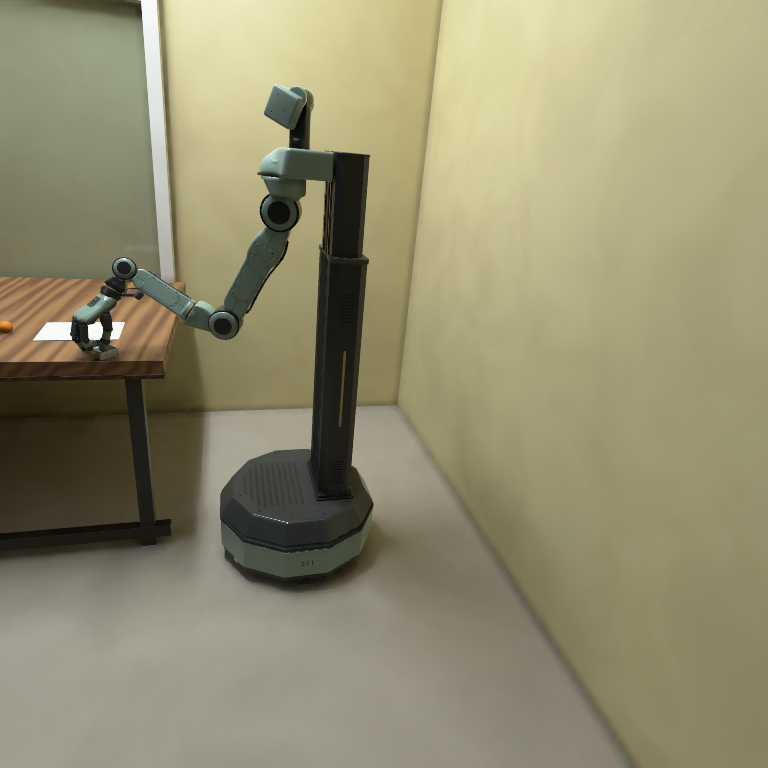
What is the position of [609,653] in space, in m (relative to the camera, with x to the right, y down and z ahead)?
(0.637, 0.761, 1.504)

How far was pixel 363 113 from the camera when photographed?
264.4cm

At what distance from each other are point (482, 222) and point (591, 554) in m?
1.340

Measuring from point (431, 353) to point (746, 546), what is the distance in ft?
5.992

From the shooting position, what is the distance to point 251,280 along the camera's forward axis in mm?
1686

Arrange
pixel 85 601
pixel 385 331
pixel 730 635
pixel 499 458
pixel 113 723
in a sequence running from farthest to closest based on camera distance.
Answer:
pixel 385 331 → pixel 499 458 → pixel 85 601 → pixel 113 723 → pixel 730 635

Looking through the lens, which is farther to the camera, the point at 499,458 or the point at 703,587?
the point at 499,458

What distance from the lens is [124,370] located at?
170.8cm

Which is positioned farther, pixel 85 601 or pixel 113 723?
pixel 85 601

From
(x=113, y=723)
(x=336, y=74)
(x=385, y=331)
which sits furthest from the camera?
(x=385, y=331)

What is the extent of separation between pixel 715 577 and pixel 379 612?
1.053 metres

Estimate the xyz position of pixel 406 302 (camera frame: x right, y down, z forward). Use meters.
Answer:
(0.131, -0.476, 3.108)

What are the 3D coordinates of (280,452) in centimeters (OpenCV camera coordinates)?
(-43.3, 28.7, 222.7)

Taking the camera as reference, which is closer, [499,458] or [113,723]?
[113,723]

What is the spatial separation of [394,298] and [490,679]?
80.04 inches

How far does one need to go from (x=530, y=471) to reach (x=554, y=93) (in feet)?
4.098

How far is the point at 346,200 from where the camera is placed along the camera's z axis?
1.568 meters

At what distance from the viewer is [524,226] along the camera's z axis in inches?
74.22

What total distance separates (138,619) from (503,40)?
2406 mm

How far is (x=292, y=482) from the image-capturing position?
203.3 centimetres

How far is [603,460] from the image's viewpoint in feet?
4.957

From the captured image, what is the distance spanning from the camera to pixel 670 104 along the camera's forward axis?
1.257 m

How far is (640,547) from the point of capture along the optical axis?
1381mm
